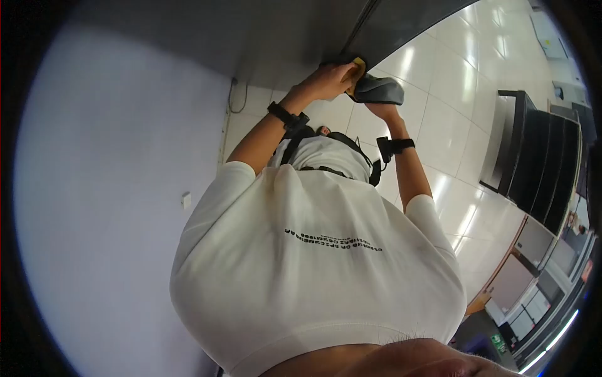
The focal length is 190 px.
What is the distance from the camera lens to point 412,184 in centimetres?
40.4

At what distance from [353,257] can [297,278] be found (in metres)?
0.08

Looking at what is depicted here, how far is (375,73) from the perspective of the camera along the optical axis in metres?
1.40

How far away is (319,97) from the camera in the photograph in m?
0.38

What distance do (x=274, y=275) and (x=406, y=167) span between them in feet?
1.25

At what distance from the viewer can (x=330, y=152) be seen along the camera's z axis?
0.46 meters

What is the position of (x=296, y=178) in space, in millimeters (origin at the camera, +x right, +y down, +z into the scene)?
(-25, -21, 380)

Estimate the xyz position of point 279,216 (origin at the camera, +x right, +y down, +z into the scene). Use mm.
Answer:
(-46, 43, 292)

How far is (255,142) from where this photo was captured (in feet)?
1.20

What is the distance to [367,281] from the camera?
19.6 cm

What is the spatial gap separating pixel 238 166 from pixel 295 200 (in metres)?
0.13

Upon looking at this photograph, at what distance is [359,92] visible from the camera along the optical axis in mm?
416

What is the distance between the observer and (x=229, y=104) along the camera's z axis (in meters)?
1.30

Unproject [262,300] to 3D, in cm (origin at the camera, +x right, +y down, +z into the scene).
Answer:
(-4.4, 10.5, 15.7)

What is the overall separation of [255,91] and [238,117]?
0.25 m

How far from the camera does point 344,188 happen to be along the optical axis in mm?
371

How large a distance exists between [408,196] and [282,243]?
13.08 inches

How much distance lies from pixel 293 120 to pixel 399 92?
1.067 feet
